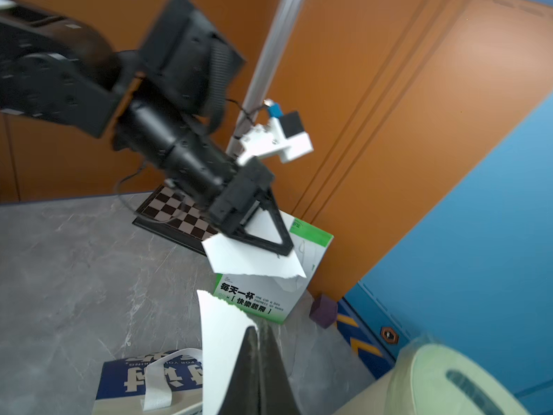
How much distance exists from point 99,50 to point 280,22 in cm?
67.8

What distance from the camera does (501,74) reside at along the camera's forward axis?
45.5cm

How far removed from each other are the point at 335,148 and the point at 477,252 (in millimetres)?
380

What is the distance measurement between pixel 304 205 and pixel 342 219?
0.129 meters

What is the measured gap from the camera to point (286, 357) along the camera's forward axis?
579 mm

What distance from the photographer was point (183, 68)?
0.172 meters

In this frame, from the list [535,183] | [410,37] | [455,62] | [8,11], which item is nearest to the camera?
[8,11]

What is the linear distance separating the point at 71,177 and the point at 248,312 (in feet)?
1.924

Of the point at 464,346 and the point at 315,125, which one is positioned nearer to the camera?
the point at 464,346

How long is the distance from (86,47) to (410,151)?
1.959 feet

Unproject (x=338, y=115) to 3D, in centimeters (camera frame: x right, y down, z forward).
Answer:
(16.7, -23.5, 65.6)

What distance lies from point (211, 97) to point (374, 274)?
2.012ft

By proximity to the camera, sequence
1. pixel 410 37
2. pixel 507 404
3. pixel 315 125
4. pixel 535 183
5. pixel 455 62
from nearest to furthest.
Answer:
pixel 507 404 < pixel 535 183 < pixel 455 62 < pixel 410 37 < pixel 315 125

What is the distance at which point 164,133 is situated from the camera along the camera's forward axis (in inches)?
7.60

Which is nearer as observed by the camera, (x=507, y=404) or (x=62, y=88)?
(x=62, y=88)

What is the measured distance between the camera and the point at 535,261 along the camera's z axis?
1.527 ft

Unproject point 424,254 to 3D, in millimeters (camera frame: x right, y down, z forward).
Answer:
(339, 101, 574)

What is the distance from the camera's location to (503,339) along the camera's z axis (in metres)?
0.509

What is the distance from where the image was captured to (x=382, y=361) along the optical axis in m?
0.661

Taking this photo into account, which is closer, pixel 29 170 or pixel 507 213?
pixel 507 213

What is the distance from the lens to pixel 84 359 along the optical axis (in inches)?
15.57

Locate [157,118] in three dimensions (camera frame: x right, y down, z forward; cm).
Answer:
(-10.1, -7.0, 19.1)

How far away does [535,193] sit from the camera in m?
0.453
